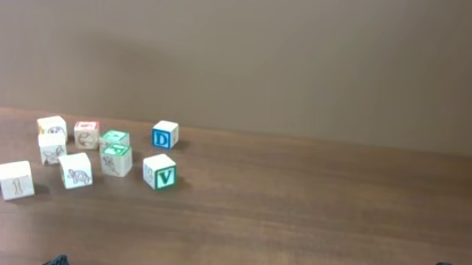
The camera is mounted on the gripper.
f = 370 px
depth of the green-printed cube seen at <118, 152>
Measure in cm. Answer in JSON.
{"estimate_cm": 45.5}
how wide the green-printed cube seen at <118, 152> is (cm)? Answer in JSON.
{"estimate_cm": 3.7}
